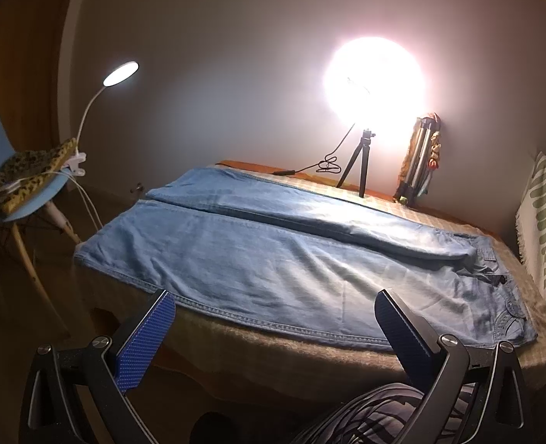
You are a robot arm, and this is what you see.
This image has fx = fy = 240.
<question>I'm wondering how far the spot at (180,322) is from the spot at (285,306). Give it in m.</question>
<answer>0.136 m</answer>
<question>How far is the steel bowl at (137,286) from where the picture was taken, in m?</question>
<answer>I can't find the steel bowl in this picture.</answer>
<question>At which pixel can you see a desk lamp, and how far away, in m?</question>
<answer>(120,73), 0.423 m</answer>
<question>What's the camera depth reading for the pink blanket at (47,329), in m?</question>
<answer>I can't tell, because I don't see any pink blanket.</answer>
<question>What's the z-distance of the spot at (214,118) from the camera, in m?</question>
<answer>0.779 m</answer>
